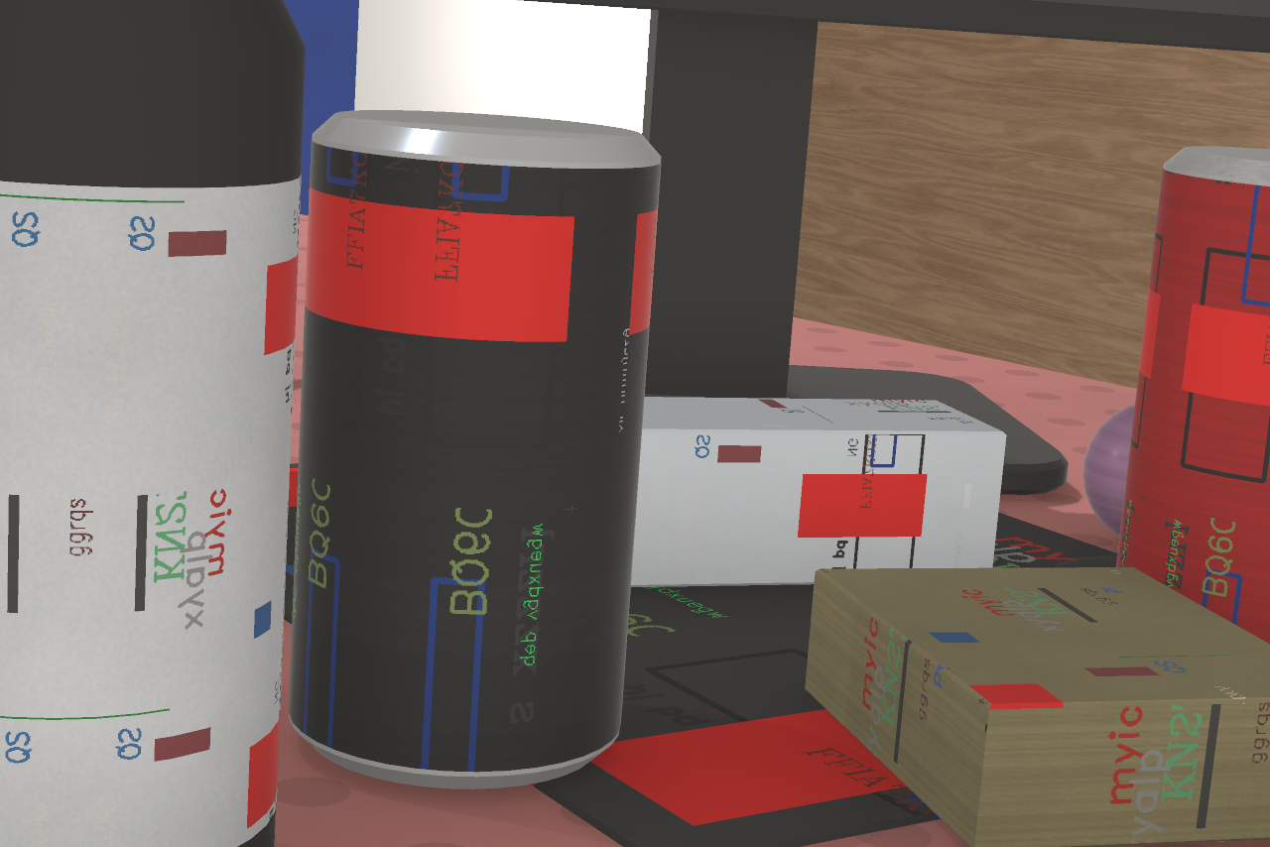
> I need to know which is nearer the camera, point x=1263, y=246 or the can located at x=469, y=442.
It's the can located at x=469, y=442.
> What's the z-distance of point x=1254, y=62 from the camera?
Close to 4.00 meters.
> Estimate the distance between the camera and point x=1001, y=186.
I'd say 4.73 meters.
> What depth does the camera see point x=806, y=418 at?
That's 0.57 meters.
> i need the depth for point x=1036, y=64
About 4.61 meters.
